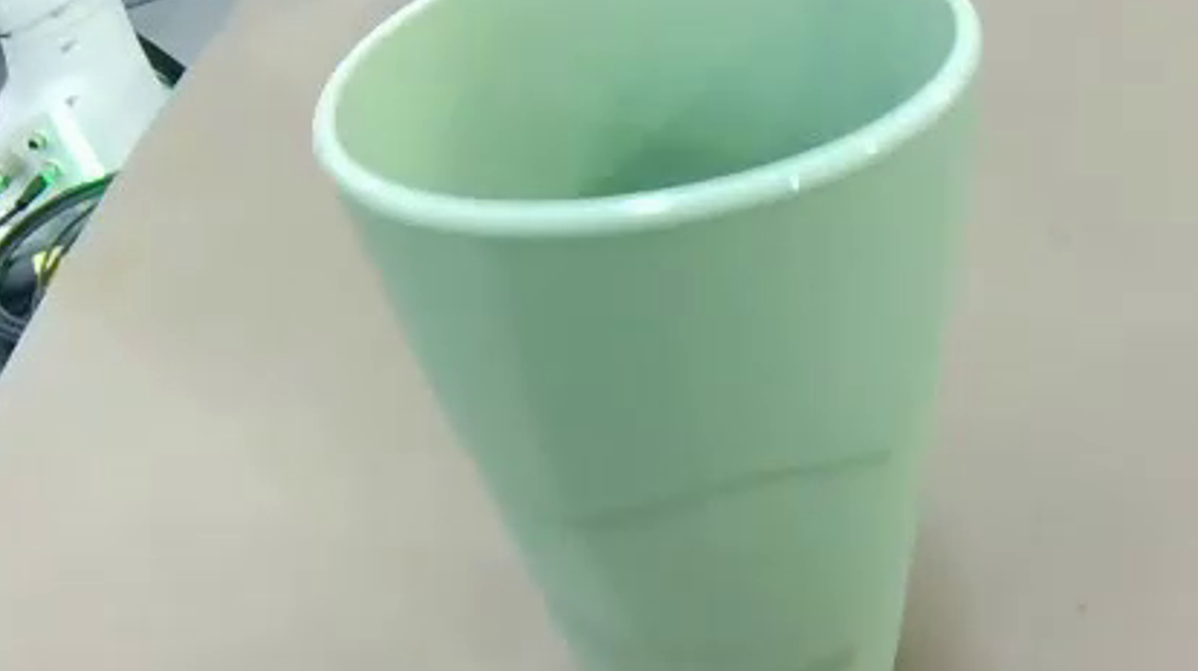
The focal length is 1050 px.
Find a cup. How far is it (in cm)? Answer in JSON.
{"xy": [675, 362], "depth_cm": 11.5}
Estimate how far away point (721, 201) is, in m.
0.100
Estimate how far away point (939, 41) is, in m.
0.134
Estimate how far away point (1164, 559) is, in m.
0.251
